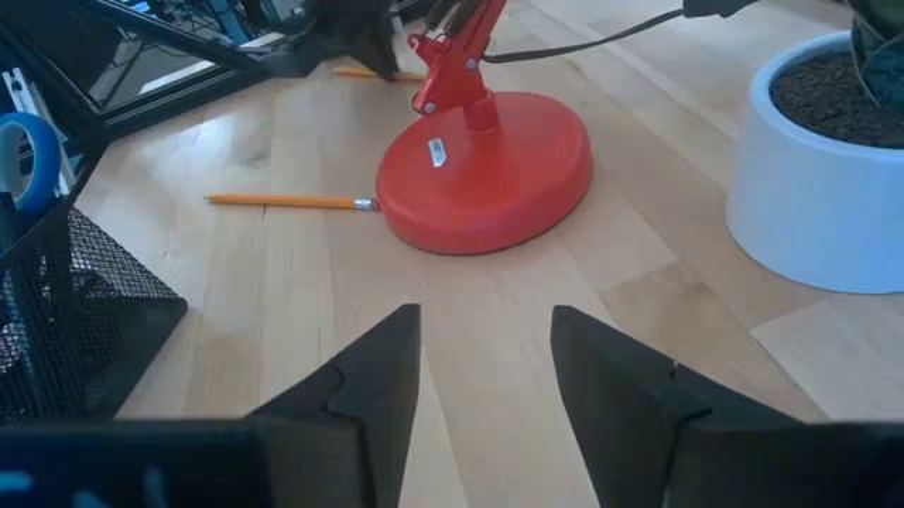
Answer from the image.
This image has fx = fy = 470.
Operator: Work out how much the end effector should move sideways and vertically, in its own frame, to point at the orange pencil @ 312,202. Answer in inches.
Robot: The gripper should go 4.7 inches left and 1.2 inches down.
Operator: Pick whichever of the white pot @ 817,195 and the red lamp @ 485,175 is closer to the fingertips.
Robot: Pretty sure it's the white pot.
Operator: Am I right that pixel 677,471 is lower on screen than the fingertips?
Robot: Yes.
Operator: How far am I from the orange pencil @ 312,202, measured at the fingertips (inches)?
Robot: The orange pencil @ 312,202 is 11.1 inches away.
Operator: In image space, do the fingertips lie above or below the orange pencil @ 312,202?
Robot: In the image, the fingertips are below the orange pencil @ 312,202.
